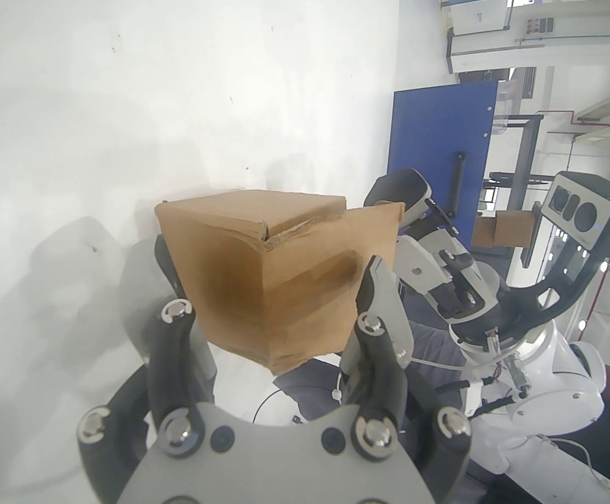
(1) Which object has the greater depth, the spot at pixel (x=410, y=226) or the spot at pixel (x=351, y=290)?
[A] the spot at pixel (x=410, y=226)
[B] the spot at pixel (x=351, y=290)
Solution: A
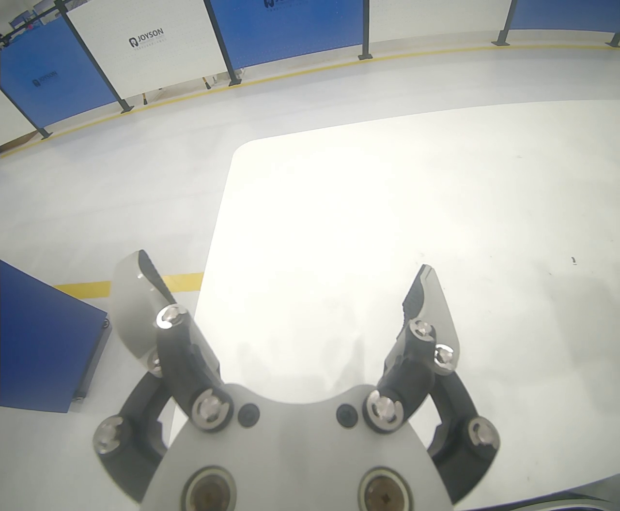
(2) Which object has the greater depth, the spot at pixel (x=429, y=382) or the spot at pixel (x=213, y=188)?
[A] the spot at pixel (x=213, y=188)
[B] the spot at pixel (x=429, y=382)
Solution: A
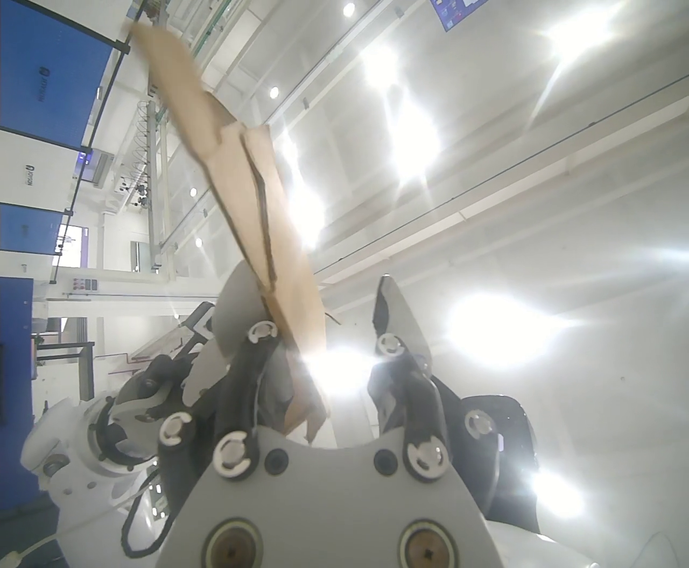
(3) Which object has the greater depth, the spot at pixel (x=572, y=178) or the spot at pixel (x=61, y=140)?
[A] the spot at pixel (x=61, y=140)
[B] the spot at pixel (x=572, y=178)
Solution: B
